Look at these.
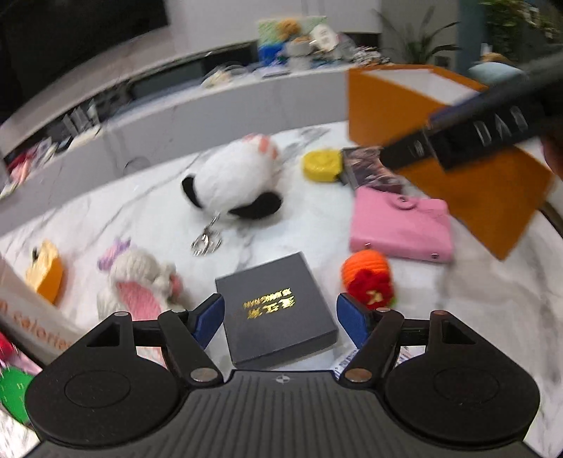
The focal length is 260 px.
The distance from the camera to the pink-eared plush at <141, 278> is 6.4 in.
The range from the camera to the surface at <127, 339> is 2.8 in.
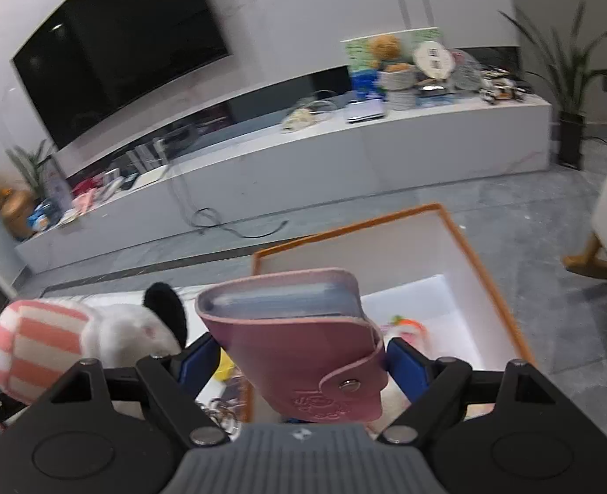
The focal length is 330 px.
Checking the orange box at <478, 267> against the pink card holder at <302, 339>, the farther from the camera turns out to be the orange box.
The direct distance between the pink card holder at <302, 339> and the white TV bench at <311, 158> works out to 47.5 in.
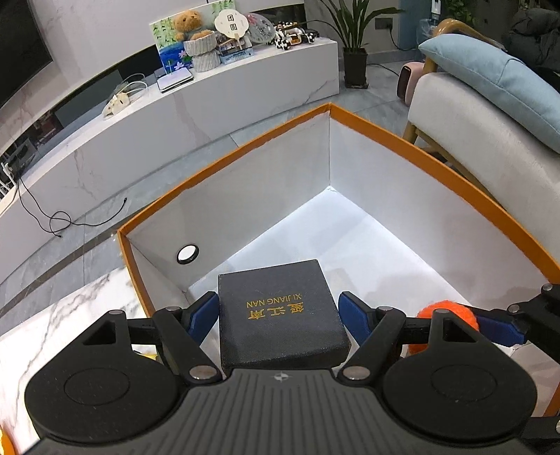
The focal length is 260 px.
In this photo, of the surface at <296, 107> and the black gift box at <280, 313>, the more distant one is the surface at <296, 107>.
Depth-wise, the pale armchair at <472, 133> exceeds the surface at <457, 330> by 14.1 in.
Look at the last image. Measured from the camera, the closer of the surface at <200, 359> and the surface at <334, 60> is the surface at <200, 359>.
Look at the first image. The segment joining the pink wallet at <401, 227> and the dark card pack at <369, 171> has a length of 3.6 in.
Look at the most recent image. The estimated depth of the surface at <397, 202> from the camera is 9.1 in.
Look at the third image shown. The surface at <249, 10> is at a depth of 35.6 in.
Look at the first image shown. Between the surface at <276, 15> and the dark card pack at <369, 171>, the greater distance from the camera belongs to the surface at <276, 15>.
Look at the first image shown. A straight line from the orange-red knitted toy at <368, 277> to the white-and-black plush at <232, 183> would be 6.1 in long.
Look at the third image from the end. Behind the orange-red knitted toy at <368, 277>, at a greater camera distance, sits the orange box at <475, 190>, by 1.2 in.
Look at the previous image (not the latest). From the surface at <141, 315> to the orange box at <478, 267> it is 10.3 in.
